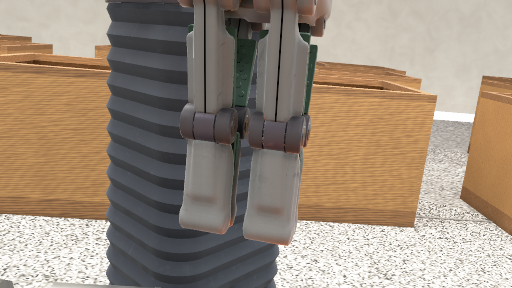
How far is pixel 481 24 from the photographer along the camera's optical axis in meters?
9.01

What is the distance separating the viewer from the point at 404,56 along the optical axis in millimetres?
9106

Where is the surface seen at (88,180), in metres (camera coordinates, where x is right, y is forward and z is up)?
(-1.016, 2.657, -0.221)

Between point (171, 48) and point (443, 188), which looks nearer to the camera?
point (171, 48)

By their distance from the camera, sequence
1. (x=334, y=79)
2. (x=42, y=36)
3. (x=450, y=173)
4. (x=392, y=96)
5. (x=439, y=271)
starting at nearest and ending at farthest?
(x=439, y=271)
(x=392, y=96)
(x=334, y=79)
(x=450, y=173)
(x=42, y=36)

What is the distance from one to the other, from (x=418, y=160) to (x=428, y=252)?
1.979ft

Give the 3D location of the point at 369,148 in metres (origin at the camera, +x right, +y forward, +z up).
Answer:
(0.747, 2.880, -0.030)

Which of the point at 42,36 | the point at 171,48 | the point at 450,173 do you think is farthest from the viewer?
the point at 42,36

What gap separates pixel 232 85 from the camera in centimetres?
18.2

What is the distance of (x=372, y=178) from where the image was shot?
2.93 meters

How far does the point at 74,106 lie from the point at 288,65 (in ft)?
8.59

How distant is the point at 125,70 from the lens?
0.88 metres

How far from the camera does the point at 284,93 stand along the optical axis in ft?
0.56

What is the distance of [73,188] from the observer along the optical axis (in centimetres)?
266.5

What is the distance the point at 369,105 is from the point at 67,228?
2.00 m

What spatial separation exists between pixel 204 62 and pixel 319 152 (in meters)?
2.74

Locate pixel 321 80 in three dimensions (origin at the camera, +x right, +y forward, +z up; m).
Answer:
(0.554, 3.703, 0.537)

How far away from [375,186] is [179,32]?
2.41 metres

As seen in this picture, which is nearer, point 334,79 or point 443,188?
point 334,79

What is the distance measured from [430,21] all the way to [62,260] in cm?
870.0

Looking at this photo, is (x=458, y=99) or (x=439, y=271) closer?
(x=439, y=271)

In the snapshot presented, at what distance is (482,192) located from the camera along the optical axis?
341.3 centimetres

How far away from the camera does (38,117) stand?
2.56 m
